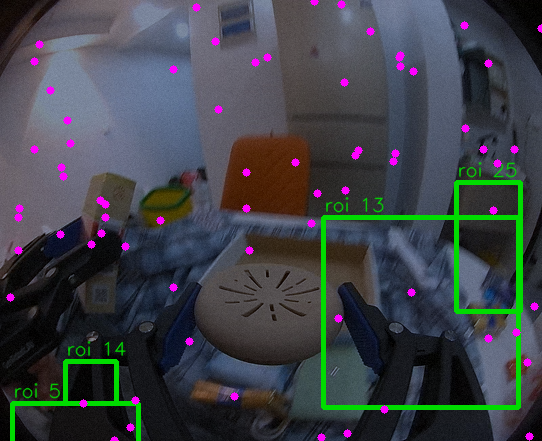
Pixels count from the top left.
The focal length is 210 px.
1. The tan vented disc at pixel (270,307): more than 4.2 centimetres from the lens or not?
yes
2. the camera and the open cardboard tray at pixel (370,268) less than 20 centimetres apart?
no
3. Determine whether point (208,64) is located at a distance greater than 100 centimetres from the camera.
yes
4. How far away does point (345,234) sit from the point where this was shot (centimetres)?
44.1
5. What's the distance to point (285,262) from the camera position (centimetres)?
37.4
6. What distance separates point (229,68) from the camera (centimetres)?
129.0
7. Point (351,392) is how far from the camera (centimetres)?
14.0
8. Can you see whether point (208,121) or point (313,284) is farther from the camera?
point (208,121)
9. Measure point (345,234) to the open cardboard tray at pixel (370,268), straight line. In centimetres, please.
15.8
